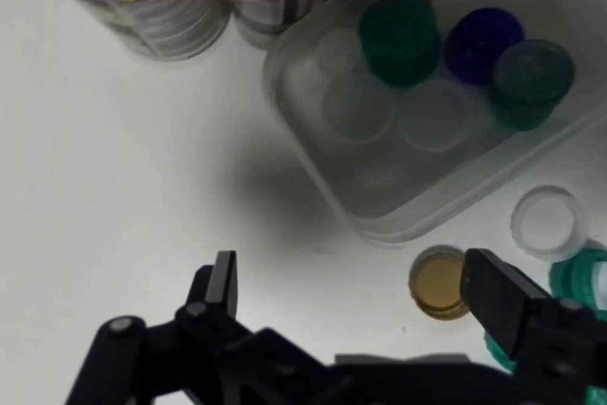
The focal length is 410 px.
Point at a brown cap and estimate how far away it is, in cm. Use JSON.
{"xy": [435, 283], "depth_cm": 25.0}
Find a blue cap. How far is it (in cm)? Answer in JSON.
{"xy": [484, 44], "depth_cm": 22.7}
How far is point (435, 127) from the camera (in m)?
0.239
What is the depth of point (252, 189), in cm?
24.7
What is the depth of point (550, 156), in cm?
24.4
